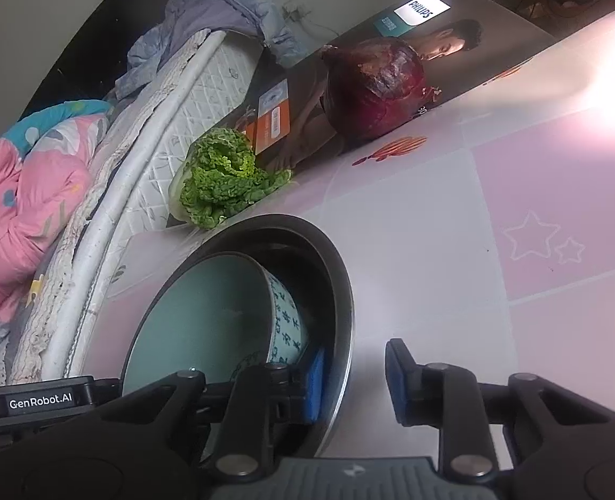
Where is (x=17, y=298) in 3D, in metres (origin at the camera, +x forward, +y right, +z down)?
(0.689, -0.630, 0.098)

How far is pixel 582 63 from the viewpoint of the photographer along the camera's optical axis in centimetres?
19.7

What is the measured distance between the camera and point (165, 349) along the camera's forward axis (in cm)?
19.4

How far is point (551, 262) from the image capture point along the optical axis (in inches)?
5.74

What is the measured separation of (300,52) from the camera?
1.408 metres

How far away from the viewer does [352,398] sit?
17.3 cm

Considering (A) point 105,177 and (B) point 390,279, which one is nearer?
(B) point 390,279

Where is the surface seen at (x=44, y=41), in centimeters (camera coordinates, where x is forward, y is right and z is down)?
(145.1, -133.2, -101.2)

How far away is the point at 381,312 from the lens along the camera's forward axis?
0.189m

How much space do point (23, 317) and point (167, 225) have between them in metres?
0.340

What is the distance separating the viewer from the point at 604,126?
0.158 m

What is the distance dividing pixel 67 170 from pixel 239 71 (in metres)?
0.661

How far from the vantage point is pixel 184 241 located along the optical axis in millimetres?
456

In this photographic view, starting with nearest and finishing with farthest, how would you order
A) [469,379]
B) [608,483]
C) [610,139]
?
[608,483] → [469,379] → [610,139]

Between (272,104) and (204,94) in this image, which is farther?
(204,94)

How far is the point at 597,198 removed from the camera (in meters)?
0.144

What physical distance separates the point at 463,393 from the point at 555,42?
1.137 ft

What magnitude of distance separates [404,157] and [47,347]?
1.690ft

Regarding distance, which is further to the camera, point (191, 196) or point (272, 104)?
point (272, 104)

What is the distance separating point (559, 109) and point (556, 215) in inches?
3.00

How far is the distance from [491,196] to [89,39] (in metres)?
1.898

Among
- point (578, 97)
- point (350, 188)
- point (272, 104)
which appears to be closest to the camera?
point (578, 97)

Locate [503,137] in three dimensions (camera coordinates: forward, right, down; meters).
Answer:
(0.199, 0.108, -0.064)
